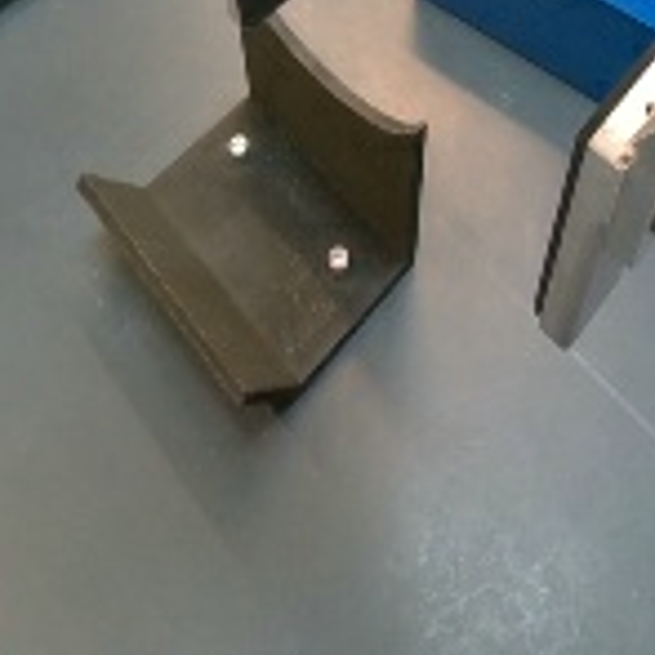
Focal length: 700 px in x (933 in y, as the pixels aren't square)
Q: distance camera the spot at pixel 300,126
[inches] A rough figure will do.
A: Looks like 14 in.
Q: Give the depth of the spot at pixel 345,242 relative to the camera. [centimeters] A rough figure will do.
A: The depth is 34 cm.
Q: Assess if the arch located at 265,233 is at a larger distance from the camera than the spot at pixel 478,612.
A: yes
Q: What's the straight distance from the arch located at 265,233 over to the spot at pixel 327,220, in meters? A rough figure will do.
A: Straight line: 0.03 m.
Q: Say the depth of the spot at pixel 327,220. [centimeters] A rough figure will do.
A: Somewhere near 35 cm.
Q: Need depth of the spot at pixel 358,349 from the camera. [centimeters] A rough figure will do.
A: It's 33 cm away.
